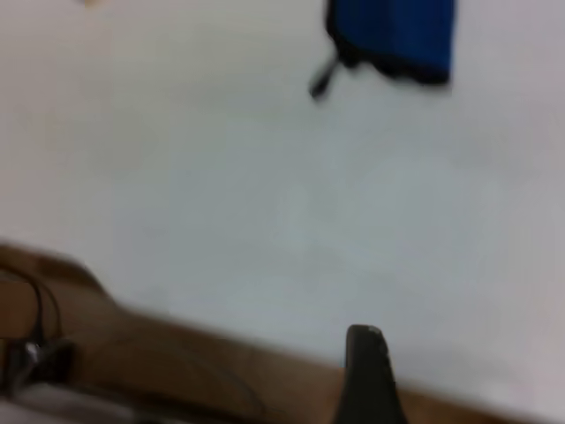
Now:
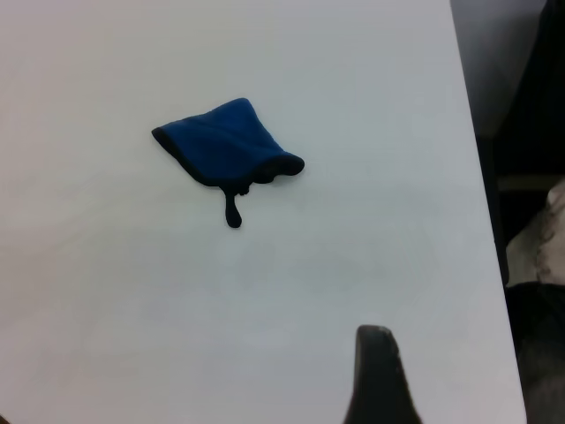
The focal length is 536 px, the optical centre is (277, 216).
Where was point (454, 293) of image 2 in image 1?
out of view
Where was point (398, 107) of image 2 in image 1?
out of view
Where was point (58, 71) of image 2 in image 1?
out of view
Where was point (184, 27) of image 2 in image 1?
out of view
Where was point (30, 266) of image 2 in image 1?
[126, 124]
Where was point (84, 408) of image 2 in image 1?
[170, 283]
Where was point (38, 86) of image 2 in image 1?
out of view
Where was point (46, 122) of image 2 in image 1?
out of view
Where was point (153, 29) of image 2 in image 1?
out of view
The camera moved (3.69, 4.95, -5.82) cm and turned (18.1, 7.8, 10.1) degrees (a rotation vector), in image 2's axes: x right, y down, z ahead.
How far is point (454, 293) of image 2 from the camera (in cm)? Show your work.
Same point in image 1: out of view, so can't triangulate
Estimated depth ≈ 49.6 cm
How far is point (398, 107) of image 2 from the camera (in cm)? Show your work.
Same point in image 1: out of view, so can't triangulate
Estimated depth ≈ 60.1 cm
